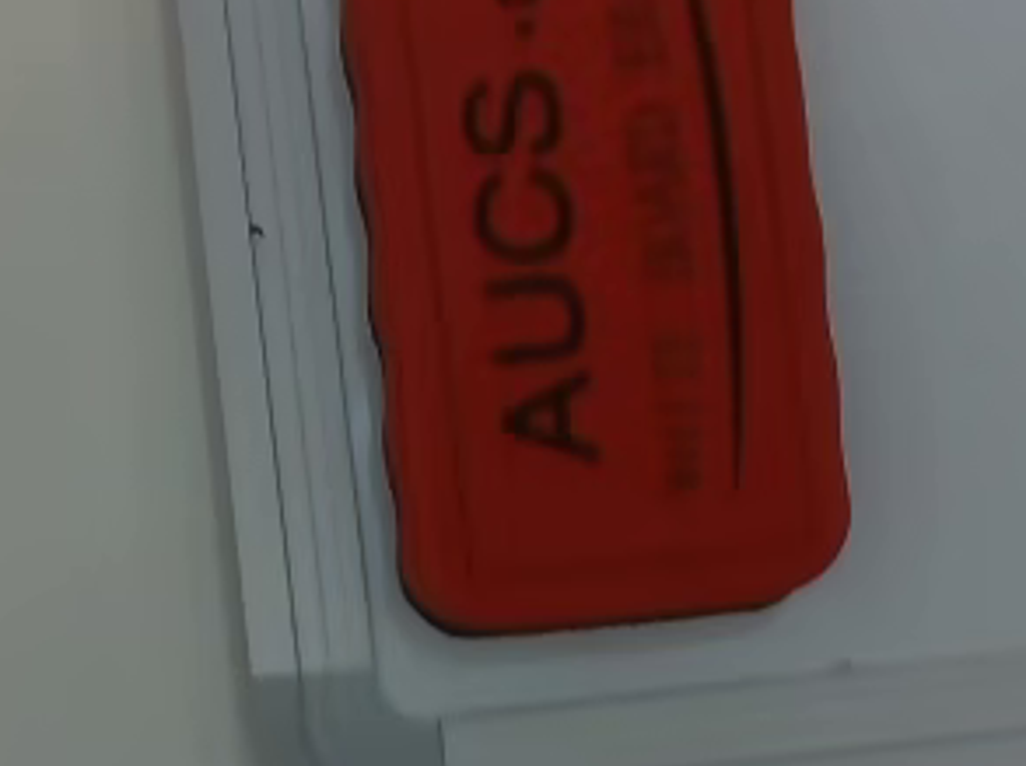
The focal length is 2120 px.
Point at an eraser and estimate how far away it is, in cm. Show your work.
Position in the image: (597, 264)
Edge pixels: (371, 234), (813, 189)
Size in pixels = √((813 − 371)² + (234 − 189)²) = 444 px
Real size ≈ 5.9 cm
Distance = focal length × real size ÷ size in pixels = 2120 × 5.9 ÷ 444 = 28.2 cm
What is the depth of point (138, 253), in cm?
30.0
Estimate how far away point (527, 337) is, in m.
0.28
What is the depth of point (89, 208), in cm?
30.0
